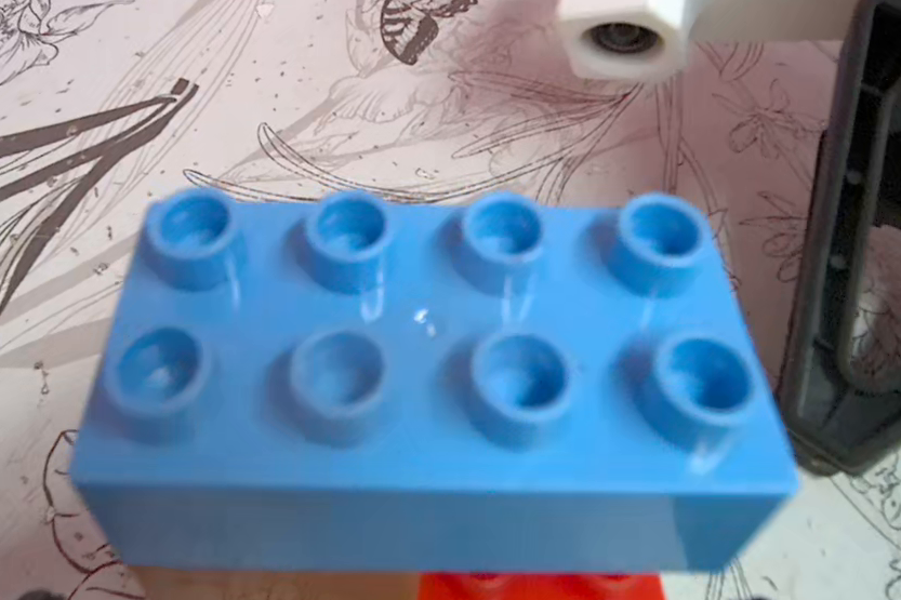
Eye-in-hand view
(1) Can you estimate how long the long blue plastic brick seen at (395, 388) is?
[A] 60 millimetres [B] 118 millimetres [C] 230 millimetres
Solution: A
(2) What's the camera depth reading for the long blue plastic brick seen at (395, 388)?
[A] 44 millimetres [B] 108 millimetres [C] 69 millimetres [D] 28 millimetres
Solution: C
